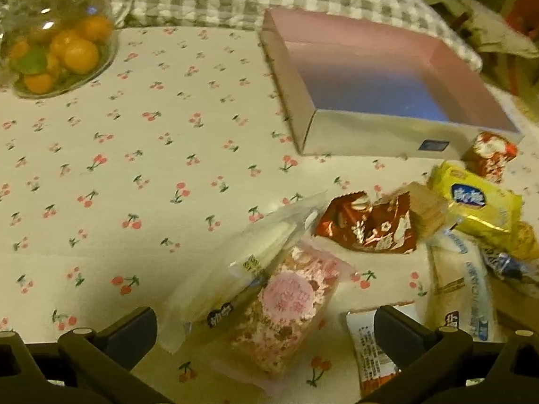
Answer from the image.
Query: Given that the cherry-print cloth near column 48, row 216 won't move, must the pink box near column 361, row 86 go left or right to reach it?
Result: left
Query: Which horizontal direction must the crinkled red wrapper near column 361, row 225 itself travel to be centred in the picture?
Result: left
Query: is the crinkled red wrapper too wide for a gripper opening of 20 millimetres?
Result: yes
